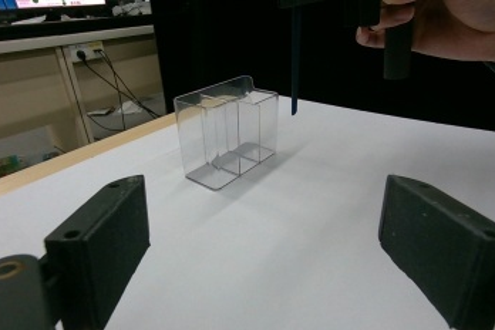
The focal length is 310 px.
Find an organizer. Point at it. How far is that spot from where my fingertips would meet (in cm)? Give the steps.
Where the fingertips would meet: at (266, 191), depth ≈ 11.4 cm
Organizer: at (226, 113), depth ≈ 33.3 cm
Forward = object depth - fingertip depth = 33.3 - 11.4 = 21.9 cm
Right of the fingertips ≈ -2.4 cm
Down from the fingertips ≈ -7.0 cm
Distance = √(forward² + right² + down²) = √(21.9² + (-2.4)² + (-7.0)²) = 23.1 cm
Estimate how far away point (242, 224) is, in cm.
31.4
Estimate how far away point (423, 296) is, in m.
0.235
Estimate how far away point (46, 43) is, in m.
1.346
